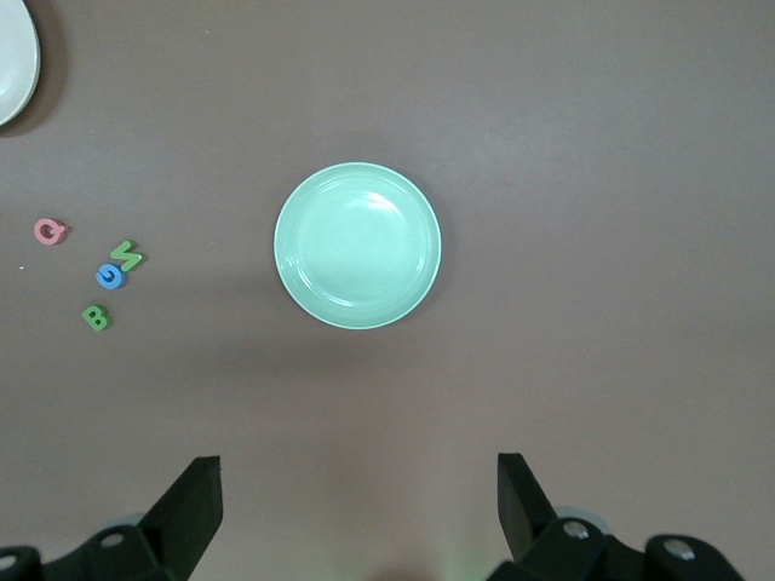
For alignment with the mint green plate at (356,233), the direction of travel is left.
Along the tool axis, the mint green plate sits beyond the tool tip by 0.424 m.
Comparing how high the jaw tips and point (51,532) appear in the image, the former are higher.
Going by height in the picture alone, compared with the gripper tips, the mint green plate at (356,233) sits higher.
